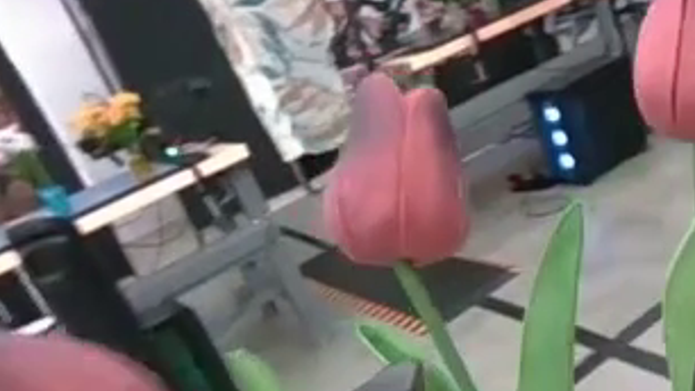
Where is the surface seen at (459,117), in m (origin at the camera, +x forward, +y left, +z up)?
(3.451, -0.534, 0.364)

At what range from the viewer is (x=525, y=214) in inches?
133.31

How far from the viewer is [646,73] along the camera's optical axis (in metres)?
0.149

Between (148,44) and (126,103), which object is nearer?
(126,103)

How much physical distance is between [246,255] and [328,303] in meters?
0.617

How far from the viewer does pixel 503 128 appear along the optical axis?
3.621 meters

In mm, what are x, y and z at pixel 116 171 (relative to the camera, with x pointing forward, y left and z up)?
(3096, 868, 82)

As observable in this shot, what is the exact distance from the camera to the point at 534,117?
11.287 ft

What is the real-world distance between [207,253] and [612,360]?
5.069ft

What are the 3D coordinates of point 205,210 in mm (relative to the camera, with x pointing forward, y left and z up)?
(3225, 565, -70)

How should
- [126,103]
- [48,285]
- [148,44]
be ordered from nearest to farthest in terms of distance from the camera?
1. [48,285]
2. [126,103]
3. [148,44]

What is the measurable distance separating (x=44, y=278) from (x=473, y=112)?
7.251 feet

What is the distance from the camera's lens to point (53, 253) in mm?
1704

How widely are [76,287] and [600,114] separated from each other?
246.8 centimetres

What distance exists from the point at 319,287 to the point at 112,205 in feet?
4.156

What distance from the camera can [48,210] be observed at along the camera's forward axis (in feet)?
9.350

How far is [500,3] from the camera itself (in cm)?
364.2

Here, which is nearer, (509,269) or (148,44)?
(509,269)

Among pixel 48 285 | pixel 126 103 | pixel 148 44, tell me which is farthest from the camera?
pixel 148 44

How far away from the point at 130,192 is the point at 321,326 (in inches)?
38.42

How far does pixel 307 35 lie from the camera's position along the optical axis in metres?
5.144

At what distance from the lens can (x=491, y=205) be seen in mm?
3677
